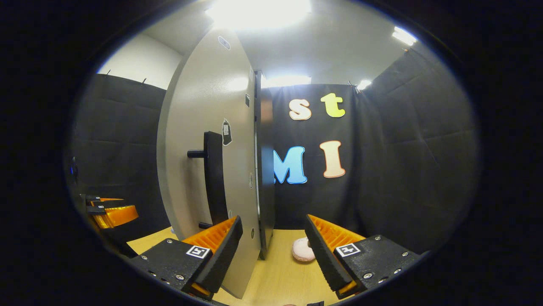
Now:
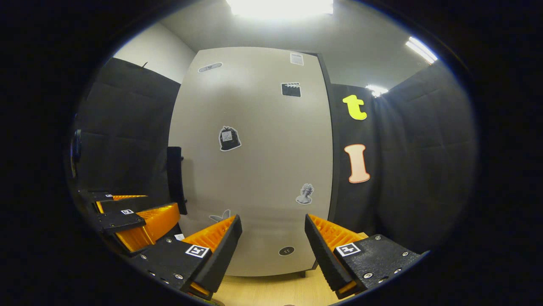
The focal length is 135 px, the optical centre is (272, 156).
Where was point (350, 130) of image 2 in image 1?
[326, 128]
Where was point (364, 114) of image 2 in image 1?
[342, 112]
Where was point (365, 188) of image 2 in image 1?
[340, 183]
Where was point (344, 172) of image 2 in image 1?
[318, 168]
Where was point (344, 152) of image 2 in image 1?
[319, 149]
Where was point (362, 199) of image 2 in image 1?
[338, 193]
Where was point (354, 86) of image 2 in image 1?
[333, 85]
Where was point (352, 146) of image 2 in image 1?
[327, 143]
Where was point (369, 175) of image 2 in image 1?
[344, 170]
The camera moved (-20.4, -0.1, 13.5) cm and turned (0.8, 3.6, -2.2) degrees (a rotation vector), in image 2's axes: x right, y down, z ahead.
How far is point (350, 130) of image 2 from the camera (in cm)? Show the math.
In image 1: (326, 128)
Lens distortion: too large to triangulate
Depth ≈ 82.7 cm
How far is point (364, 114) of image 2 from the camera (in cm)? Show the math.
In image 1: (342, 112)
Lens distortion: too large to triangulate
Depth ≈ 83.2 cm
